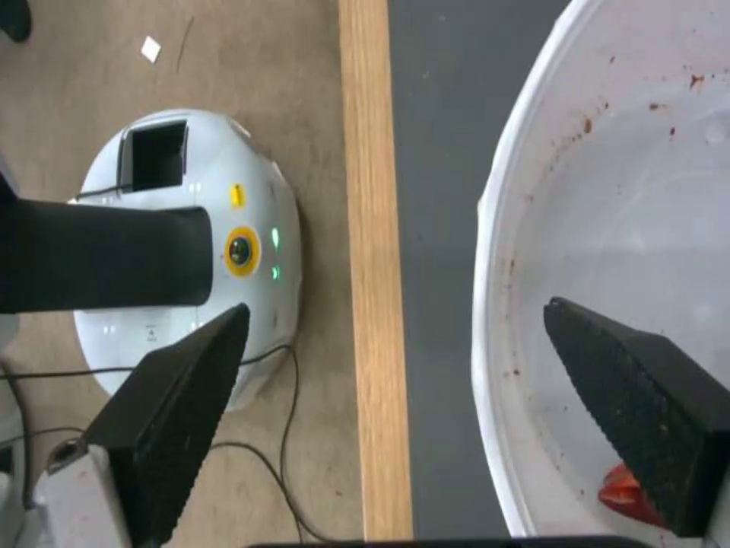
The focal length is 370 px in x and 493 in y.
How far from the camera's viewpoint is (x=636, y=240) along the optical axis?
191 mm

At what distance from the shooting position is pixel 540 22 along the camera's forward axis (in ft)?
0.67

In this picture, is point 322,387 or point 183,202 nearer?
point 183,202

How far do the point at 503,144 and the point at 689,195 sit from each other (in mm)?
130

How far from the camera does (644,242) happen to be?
19.1 centimetres

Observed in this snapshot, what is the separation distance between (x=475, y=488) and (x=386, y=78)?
0.20 m

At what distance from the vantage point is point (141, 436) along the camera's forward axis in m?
0.07

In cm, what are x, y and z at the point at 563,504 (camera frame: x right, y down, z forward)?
(10.6, 9.2, 19.7)

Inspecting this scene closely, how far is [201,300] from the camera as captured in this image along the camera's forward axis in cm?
82.8

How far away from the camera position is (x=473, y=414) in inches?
8.59

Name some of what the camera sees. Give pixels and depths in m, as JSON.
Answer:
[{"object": "bowl", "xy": [624, 189], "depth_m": 0.193}]

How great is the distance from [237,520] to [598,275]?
1182 mm

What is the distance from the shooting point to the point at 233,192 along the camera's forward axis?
83.1cm

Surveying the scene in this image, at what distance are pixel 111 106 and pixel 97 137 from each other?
9.2 centimetres

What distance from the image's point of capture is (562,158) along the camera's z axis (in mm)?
199

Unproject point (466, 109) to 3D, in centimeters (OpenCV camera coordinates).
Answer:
(5.9, -7.4, 21.7)

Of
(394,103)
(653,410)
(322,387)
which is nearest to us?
(653,410)

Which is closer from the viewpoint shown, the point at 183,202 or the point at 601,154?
the point at 601,154
